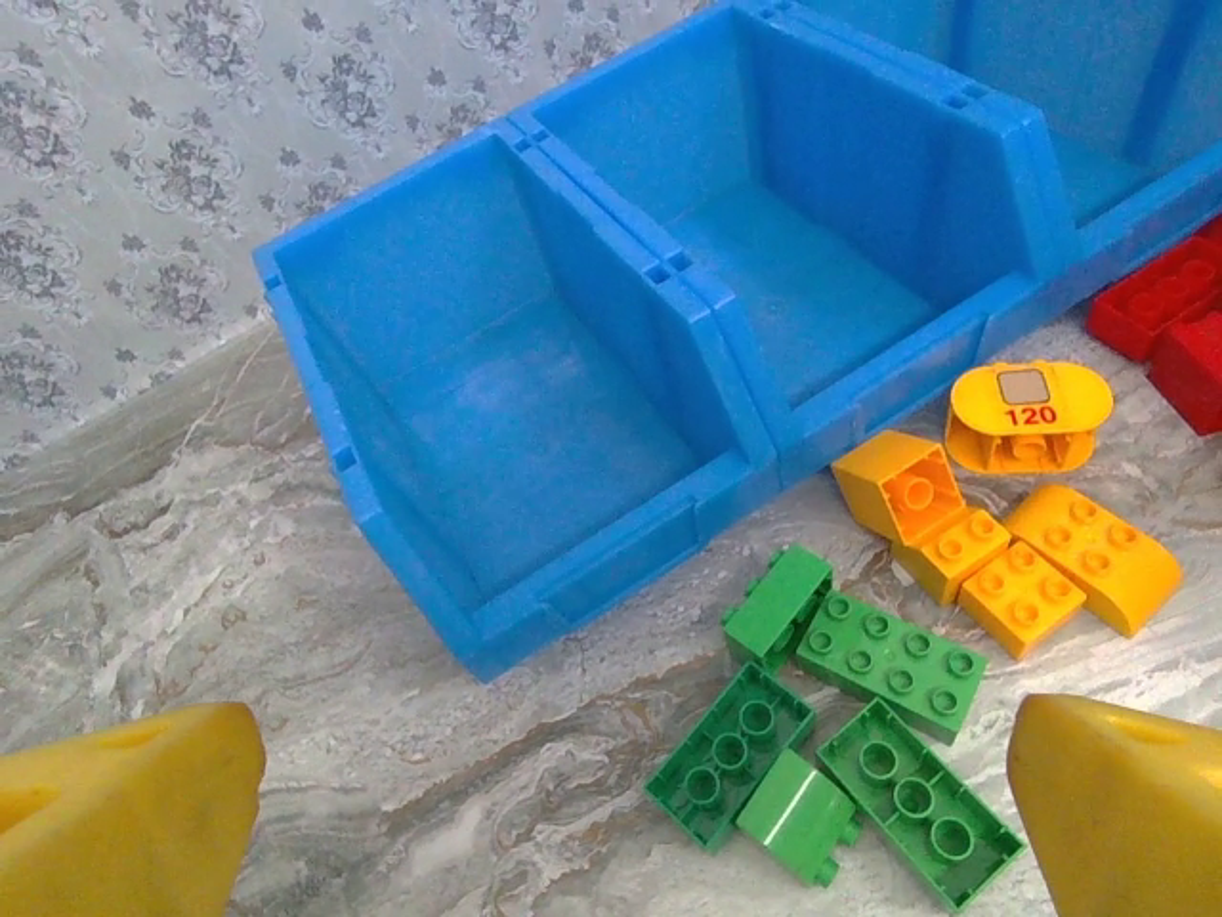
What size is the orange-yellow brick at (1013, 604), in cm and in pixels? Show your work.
Physical size ≈ 3.5 cm
Opposite edges: (988, 630), (1052, 565)
Apparent size = sqrt((1052 - 988)^2 + (630 - 565)^2) = 91 px
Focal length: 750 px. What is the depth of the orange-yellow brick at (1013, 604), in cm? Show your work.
Distance from the camera = focal length * physical size / apparent size = 750 * 3.5 / 91 = 28.8 cm
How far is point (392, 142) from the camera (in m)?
0.535
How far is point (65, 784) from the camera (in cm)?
7.0
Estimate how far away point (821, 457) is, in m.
0.333
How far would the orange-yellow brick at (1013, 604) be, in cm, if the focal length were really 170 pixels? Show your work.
Distance from the camera = focal length * physical size / apparent size = 170 * 3.5 / 91 = 6.5 cm
